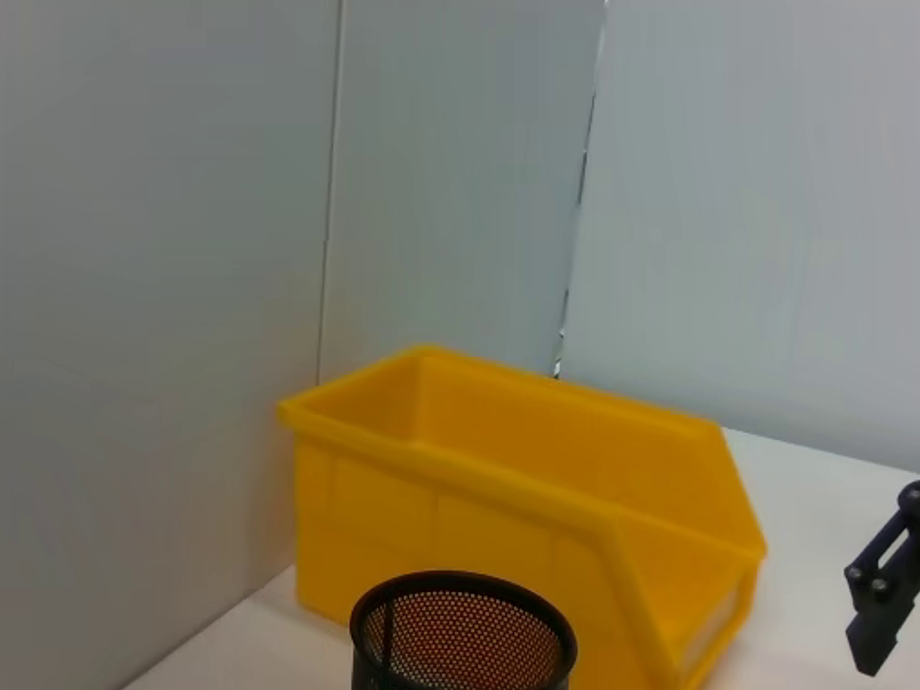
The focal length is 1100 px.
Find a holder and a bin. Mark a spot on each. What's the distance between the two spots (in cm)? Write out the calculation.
Holder: pixel (462, 663), depth ≈ 45.4 cm
Bin: pixel (526, 493), depth ≈ 48.9 cm
Gap across the image ≈ 7.2 cm
Depth gap = 48.9 − 45.4 = 3.5 cm
Distance = √(gap across the image² + depth gap²) = √(7.2² + 3.5²) = 8.0 cm
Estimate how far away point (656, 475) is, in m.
0.594
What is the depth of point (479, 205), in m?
0.770
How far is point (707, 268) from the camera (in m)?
0.909
